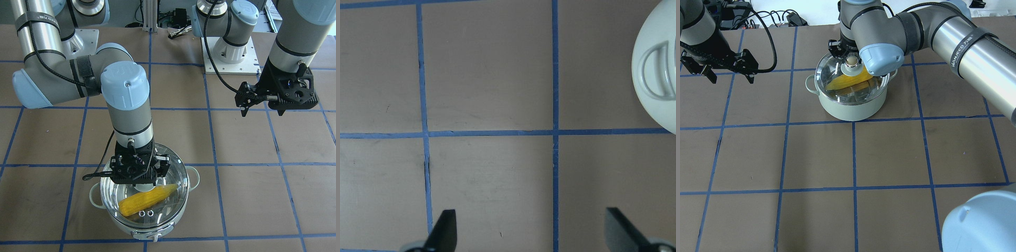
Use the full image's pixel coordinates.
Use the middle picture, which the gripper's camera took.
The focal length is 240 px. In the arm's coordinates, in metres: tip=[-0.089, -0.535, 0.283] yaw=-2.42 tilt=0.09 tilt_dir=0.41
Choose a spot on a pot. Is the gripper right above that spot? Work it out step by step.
Pot: pixel (654, 71)
Going straight down, the gripper lands at: (529, 146)
Gap right in the picture ~ 0.160 m
Gap up in the picture ~ 0.115 m
Picture right, in the arm's axes = (cos(yaw), sin(yaw)) = (cos(-2.42), sin(-2.42)) = (-0.751, -0.661)
Picture up, in the arm's axes = (-sin(yaw), cos(yaw)) = (0.661, -0.751)
Move = gap right * picture right + gap up * picture up = 0.160 * (-0.751, -0.661) + 0.115 * (0.661, -0.751) = (-0.044, -0.192) m
Goal = tip + move = (-0.089, -0.535) + (-0.044, -0.192) = (-0.133, -0.727) m
Distance to move = sqrt((-0.044)**2 + (-0.192)**2) = 0.197 m
Lined up (within 0.02 m)? 0.197 >= 0.02, so no
